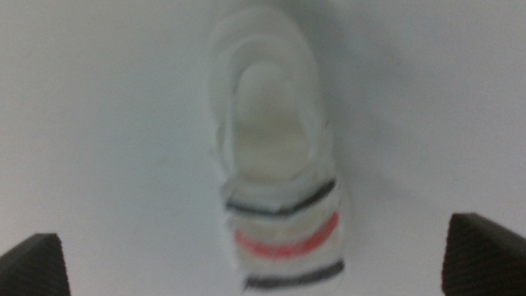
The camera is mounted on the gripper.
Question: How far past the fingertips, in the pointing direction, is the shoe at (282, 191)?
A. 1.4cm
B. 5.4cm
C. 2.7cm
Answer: B

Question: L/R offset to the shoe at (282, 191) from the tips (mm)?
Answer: 13mm to the right.

